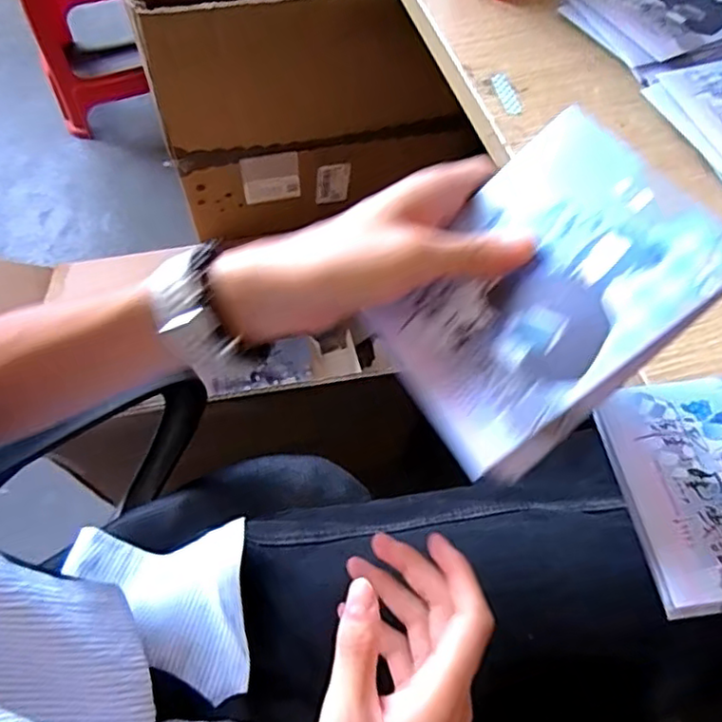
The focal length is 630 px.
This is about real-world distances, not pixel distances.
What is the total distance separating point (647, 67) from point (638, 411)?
295 millimetres

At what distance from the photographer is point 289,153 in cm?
79.1

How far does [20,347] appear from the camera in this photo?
0.341 metres

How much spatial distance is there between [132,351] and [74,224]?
122.7 centimetres

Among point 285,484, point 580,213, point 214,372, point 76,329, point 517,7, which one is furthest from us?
point 214,372

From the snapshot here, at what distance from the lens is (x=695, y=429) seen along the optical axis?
34.6cm

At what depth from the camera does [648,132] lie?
0.480 meters

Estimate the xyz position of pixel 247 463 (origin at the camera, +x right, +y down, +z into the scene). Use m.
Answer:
(-0.117, 0.104, 0.646)

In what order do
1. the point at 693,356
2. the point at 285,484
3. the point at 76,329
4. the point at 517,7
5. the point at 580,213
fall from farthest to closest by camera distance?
the point at 285,484 → the point at 517,7 → the point at 693,356 → the point at 76,329 → the point at 580,213

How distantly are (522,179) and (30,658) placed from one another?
339mm

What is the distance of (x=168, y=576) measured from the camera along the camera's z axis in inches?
18.57

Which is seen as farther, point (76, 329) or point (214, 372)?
point (214, 372)

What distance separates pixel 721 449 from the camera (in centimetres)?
34.1

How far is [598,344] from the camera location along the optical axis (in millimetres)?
280

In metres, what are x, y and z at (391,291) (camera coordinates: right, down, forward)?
(0.014, -0.033, 0.295)

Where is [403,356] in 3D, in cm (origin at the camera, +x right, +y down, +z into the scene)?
(2.1, -0.3, 31.9)

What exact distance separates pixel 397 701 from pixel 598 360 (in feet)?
0.581

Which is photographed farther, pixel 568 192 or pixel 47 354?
pixel 47 354

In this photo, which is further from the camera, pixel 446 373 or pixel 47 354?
pixel 47 354

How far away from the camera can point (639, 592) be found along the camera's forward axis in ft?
1.312

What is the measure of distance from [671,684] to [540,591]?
0.283 feet

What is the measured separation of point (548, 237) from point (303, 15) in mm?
466

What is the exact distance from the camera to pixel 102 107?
4.733 feet
